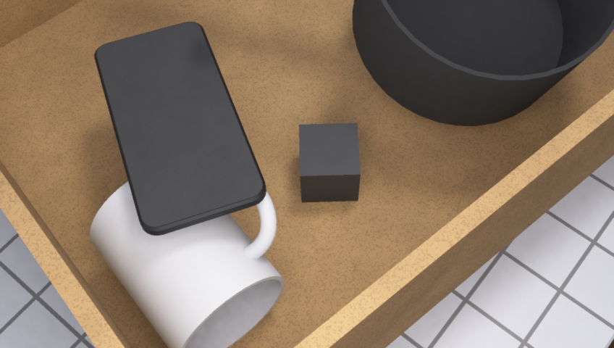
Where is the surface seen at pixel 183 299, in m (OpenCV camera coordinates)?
(-0.072, 0.073, 0.433)

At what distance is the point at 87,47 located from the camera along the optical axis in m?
0.62

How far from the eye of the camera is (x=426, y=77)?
48.5cm

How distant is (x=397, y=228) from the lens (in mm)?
535

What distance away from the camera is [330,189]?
0.53m

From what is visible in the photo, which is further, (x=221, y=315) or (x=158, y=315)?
(x=221, y=315)

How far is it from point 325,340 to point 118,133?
187 mm

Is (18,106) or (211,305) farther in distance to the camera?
(18,106)

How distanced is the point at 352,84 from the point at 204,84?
0.497 feet

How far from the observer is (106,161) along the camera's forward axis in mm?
566

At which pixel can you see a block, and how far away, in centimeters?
[329, 162], 51.4 centimeters

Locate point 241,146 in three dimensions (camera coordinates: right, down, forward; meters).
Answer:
(-0.040, -0.017, 0.455)

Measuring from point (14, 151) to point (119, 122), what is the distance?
0.15 meters

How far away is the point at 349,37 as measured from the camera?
61.7 cm

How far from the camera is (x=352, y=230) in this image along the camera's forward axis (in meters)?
0.54

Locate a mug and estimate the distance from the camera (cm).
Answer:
(192, 272), 43.7 cm

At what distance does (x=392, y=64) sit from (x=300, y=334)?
19.2 cm

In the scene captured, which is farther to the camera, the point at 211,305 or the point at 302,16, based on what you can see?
the point at 302,16

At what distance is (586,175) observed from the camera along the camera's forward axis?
54.5 cm
